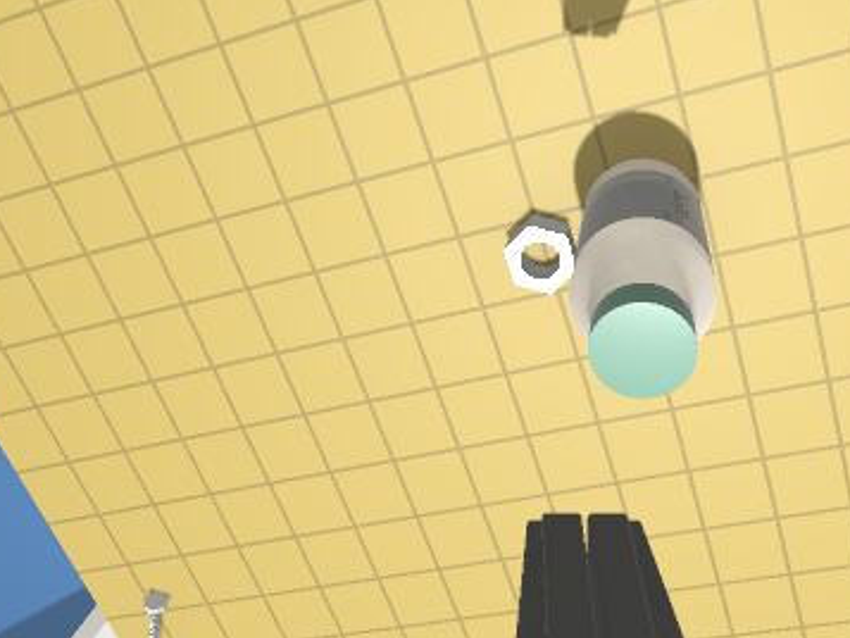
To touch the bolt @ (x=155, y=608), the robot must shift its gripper 197 millimetres left, 208 millimetres down and 274 millimetres forward.
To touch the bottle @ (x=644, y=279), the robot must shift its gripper 26 millimetres right, 11 millimetres up and 124 millimetres forward.
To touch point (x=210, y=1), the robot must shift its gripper 126 millimetres left, 90 millimetres up and 231 millimetres forward.
